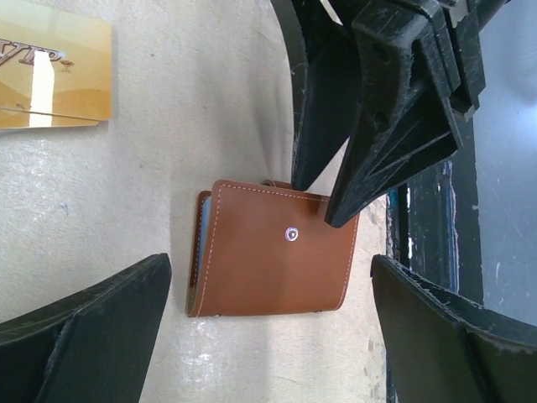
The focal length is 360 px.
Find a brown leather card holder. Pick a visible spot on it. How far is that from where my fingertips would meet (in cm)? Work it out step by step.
Where the fingertips would meet: pixel (268, 264), depth ≈ 14.8 cm
Brown leather card holder: pixel (271, 258), depth ≈ 21.1 cm
Ahead = object depth - fingertip depth = 21.1 - 14.8 = 6.3 cm
Right of the fingertips ≈ -0.2 cm
Down from the fingertips ≈ 0.7 cm
Total distance = sqrt(ahead^2 + right^2 + down^2) = sqrt(6.3^2 + (-0.2)^2 + 0.7^2) = 6.3 cm
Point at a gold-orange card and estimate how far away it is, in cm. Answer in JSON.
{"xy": [19, 54], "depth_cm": 16.6}
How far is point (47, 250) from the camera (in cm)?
17.3
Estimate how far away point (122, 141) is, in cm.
19.9
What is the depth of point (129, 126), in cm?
20.2
